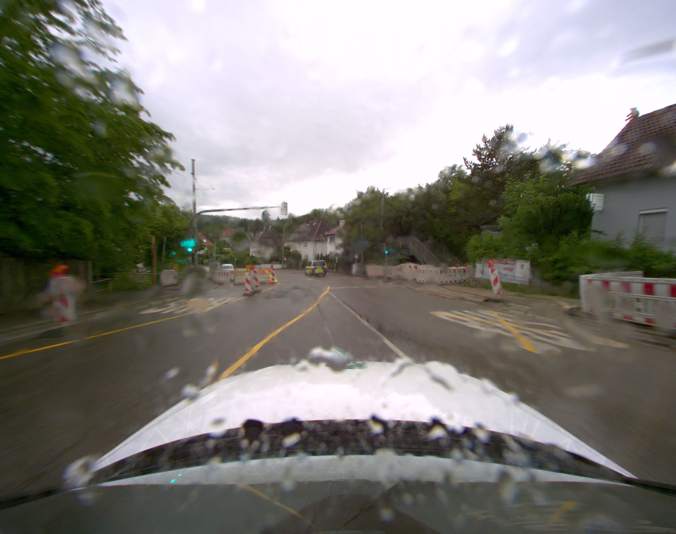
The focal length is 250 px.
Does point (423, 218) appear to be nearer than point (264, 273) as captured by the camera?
No

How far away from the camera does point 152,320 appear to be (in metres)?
7.15

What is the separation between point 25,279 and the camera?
7.85m

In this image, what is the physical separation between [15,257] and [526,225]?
65.0 feet

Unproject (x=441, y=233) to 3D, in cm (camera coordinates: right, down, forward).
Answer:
(920, -292, 2356)

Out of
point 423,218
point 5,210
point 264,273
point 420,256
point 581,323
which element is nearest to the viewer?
point 581,323

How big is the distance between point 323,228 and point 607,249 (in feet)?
166

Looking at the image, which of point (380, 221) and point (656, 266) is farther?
point (380, 221)

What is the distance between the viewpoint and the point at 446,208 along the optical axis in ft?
95.1

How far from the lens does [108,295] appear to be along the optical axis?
11268 millimetres

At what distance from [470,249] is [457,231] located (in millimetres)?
10571

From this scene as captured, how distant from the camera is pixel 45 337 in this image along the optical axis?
5.47 m

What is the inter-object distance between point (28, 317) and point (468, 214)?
101 feet

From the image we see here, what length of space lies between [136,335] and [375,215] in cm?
2595

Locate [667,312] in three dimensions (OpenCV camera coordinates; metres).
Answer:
(7.17, 1.02, 5.59)

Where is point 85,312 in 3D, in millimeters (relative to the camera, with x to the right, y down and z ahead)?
(-6144, 1108, 6054)

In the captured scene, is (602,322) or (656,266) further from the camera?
(656,266)

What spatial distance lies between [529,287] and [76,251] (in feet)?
62.4

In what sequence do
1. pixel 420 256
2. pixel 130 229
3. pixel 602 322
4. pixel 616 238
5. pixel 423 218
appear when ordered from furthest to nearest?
1. pixel 423 218
2. pixel 420 256
3. pixel 130 229
4. pixel 616 238
5. pixel 602 322

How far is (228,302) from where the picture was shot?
10.5 m

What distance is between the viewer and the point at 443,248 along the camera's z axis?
24.3m

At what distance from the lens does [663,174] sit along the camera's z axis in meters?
9.64

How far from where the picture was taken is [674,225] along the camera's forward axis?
9.39 metres
